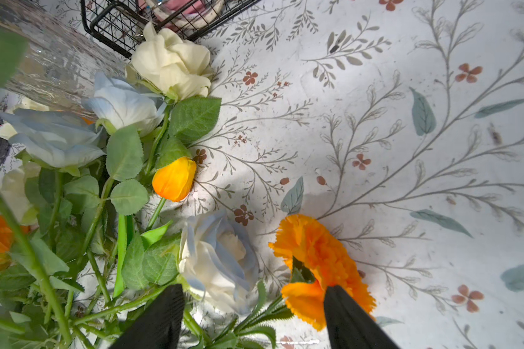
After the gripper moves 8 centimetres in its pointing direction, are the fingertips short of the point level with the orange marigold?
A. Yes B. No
B. No
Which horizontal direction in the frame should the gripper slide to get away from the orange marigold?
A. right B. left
B. left
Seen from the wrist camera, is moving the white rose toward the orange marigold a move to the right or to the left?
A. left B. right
B. right
